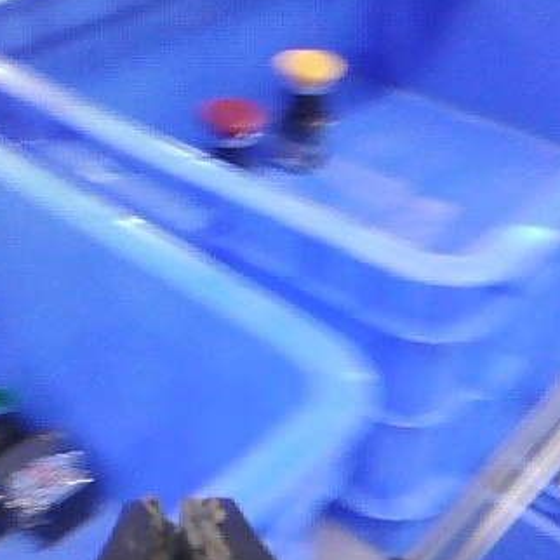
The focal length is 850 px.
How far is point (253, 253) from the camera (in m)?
0.33
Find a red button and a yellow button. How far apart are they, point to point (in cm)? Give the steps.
Red button: pixel (230, 115), depth ≈ 53.3 cm
Yellow button: pixel (306, 66), depth ≈ 59.1 cm
Offset in the image plane ≈ 7.5 cm
Depth offset = 59.1 − 53.3 = 5.8 cm
Straight-line distance = √(offset in the image plane² + depth offset²) = √(7.5² + 5.8²) = 9.5 cm
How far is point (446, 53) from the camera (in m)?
0.69
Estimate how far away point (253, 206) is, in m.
0.31
